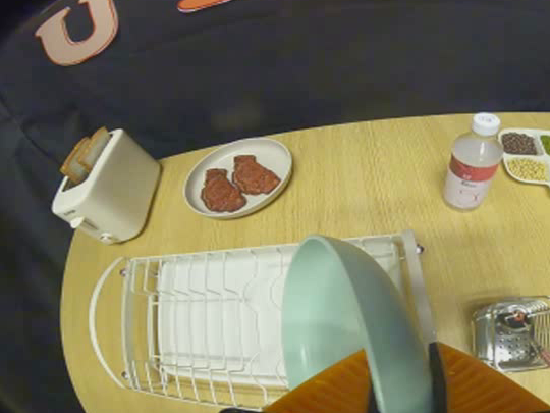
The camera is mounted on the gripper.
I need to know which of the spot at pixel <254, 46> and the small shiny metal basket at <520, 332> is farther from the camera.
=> the spot at pixel <254, 46>
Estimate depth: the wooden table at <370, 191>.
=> Its depth is about 0.481m.
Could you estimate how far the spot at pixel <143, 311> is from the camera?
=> I'd say 0.503m.
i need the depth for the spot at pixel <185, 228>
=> Depth: 0.560m.
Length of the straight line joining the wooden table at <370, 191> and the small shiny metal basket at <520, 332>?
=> About 0.309m, straight-line.
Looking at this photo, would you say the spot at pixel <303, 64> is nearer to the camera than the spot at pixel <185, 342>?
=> no
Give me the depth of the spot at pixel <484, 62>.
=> 0.443m.
